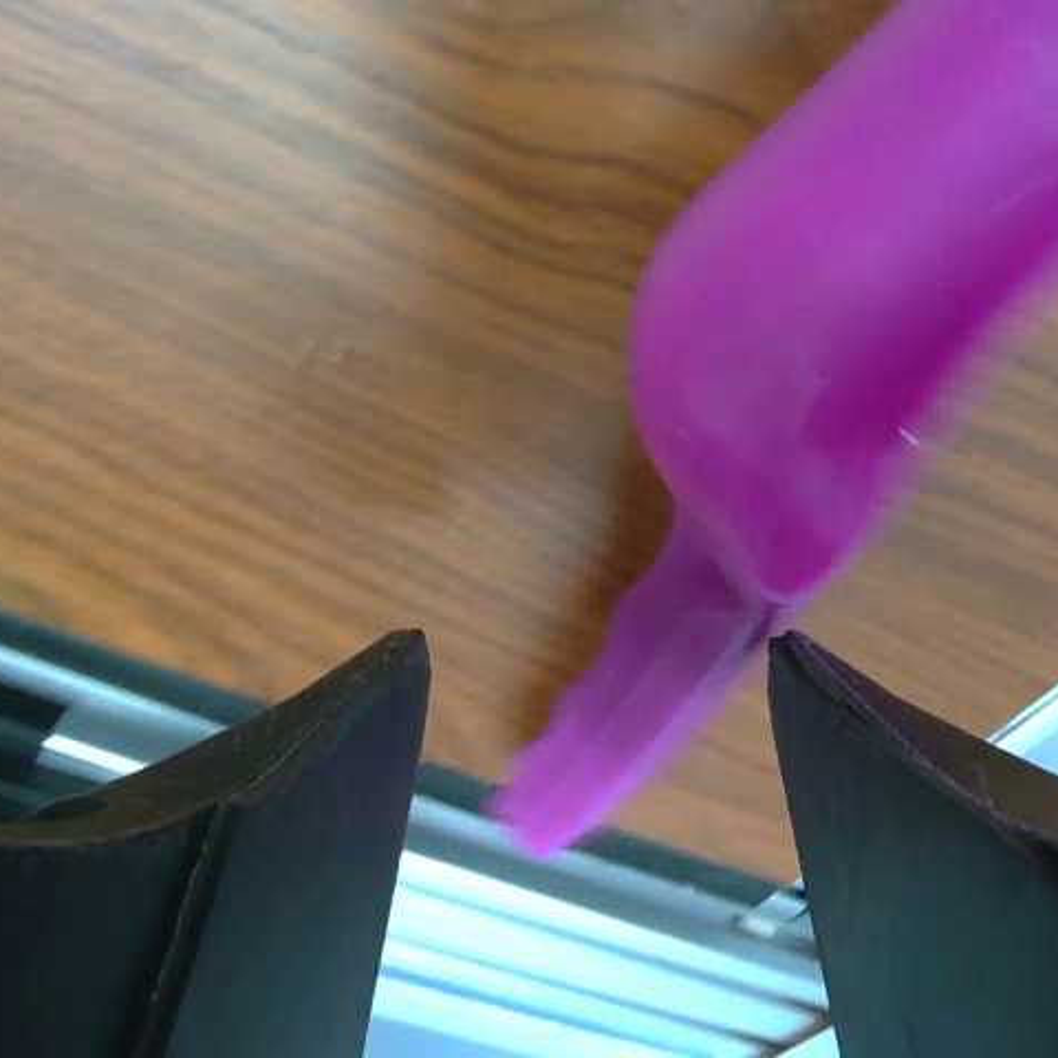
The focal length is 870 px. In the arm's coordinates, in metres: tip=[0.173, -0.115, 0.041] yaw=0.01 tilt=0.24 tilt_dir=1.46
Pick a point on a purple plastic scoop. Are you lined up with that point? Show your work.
Purple plastic scoop: pixel (1021, 133)
Going straight down, the gripper lands at: (590, 522)
Offset right in the picture ≈ 0.066 m
Offset up in the picture ≈ 0.075 m
Picture right, in the arm's axes = (cos(yaw), sin(yaw)) = (cos(0.01), sin(0.01)) = (1.000, 0.010)
Picture up, in the arm's axes = (-sin(yaw), cos(yaw)) = (-0.010, 1.000)
Move = offset right * picture right + offset up * picture up = 0.066 * (1.000, 0.010) + 0.075 * (-0.010, 1.000) = (0.065, 0.076) m
New position = tip + move = (0.173, -0.115) + (0.065, 0.076) = (0.238, -0.039) m
Length of the move = sqrt(0.065^2 + 0.076^2) = 0.100 m
Lined up (within 0.02 m)? 0.100 >= 0.02, so no
